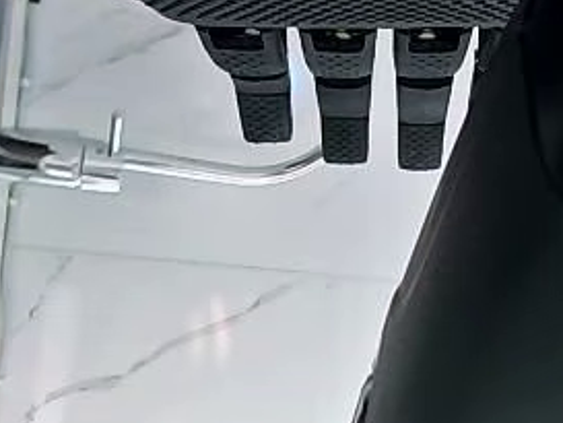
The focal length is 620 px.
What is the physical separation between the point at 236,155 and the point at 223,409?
0.319 meters

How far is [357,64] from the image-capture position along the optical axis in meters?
0.160

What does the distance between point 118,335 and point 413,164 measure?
600 millimetres

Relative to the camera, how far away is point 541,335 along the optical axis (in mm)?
64

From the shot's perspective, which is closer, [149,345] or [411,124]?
[411,124]

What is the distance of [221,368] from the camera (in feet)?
2.576

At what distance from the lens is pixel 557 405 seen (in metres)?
0.068

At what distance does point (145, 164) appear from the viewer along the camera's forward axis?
2.220 feet

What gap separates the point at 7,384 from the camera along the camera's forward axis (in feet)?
2.435

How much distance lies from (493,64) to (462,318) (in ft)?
0.094

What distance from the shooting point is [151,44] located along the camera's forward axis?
638 mm

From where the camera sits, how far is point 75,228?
694 mm

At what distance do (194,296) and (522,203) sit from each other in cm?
70.2

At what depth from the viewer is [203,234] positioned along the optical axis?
0.720m

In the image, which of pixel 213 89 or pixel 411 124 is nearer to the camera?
pixel 411 124

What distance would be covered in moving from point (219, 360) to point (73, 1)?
42.4 centimetres

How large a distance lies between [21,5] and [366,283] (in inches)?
18.52

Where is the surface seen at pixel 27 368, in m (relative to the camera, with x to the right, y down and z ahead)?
(-0.258, 0.161, 0.740)

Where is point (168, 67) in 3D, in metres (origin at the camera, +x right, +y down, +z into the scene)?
(-0.112, -0.146, 0.647)

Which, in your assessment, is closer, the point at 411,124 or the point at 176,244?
the point at 411,124

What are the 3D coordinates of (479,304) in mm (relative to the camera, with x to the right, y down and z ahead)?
(22, 10, 67)
